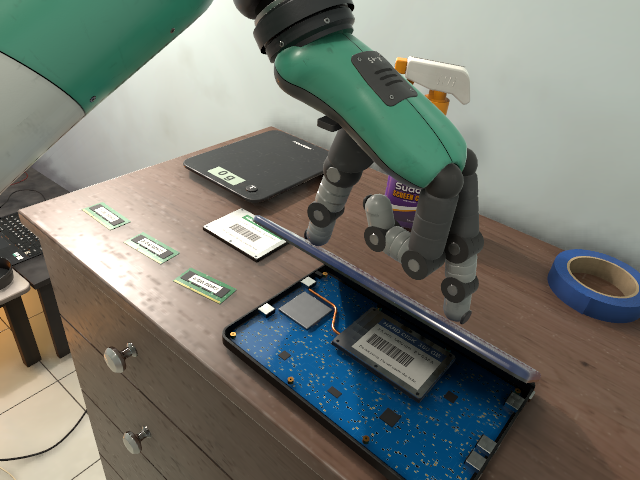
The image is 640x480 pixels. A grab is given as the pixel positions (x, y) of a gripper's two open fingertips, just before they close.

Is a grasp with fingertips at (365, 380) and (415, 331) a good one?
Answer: Yes

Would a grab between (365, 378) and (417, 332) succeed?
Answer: Yes

